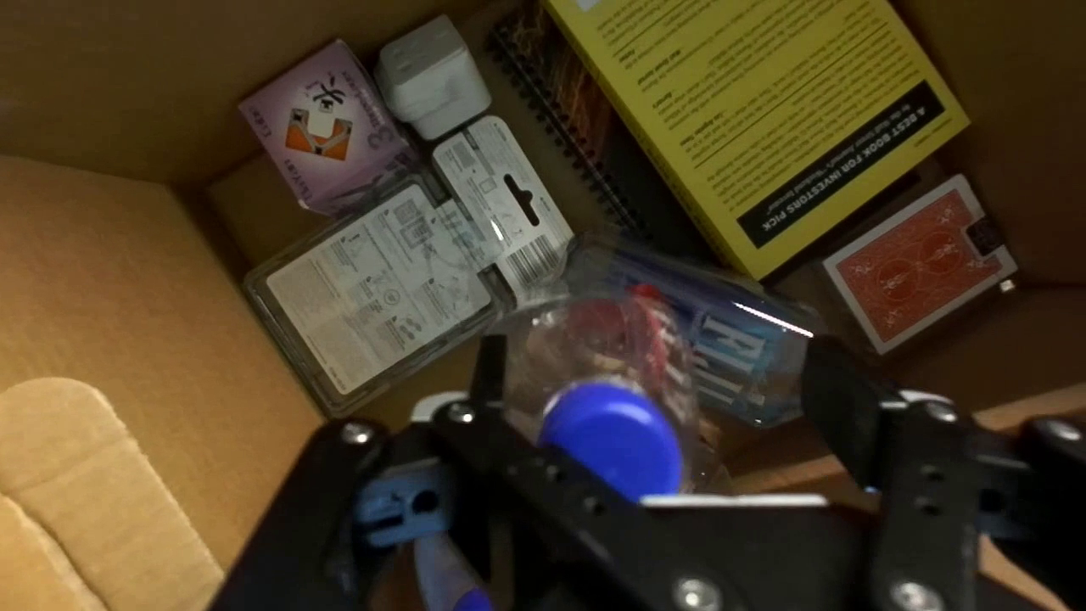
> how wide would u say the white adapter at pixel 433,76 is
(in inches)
2.0 in
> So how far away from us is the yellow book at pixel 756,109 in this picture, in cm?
32.9 cm
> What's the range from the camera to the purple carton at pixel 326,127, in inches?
12.2 in
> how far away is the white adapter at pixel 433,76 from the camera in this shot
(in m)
0.313 m
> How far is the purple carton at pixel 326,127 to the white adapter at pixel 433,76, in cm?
6.0 cm
